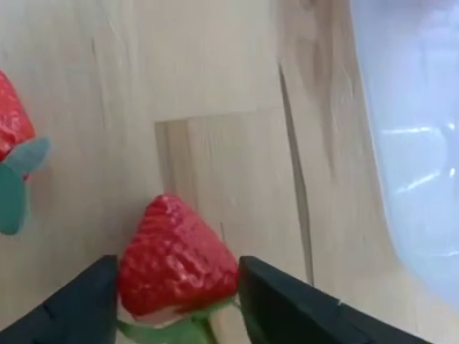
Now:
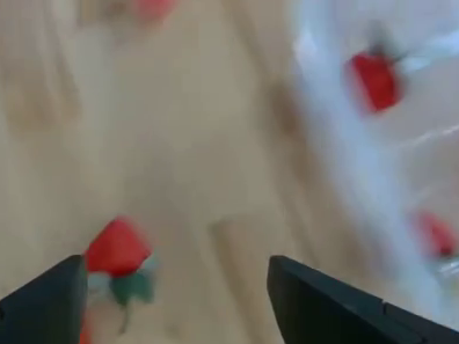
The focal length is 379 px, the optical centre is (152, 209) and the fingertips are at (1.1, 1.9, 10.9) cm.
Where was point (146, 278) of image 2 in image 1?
[19, 179]
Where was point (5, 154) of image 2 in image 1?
out of view
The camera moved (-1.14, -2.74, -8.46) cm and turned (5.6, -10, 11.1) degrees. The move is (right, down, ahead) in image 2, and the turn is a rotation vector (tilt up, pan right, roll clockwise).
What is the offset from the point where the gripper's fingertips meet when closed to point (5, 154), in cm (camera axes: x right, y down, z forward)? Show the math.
Match in image 1: out of view, so can't triangulate
Depth ≈ 21.3 cm
Right of the camera = (x - centre x) * depth / focal length = (5 - 152) * 21.3 / 379 = -8.3 cm
Down from the camera = (y - centre y) * depth / focal length = (154 - 209) * 21.3 / 379 = -3.1 cm
Offset = (right, down, depth) - fingertips = (-8.3, -3.1, 21.3) - (1.1, 1.9, 10.9) = (-9.4, -5.0, 10.4) cm
Between the fingers? no
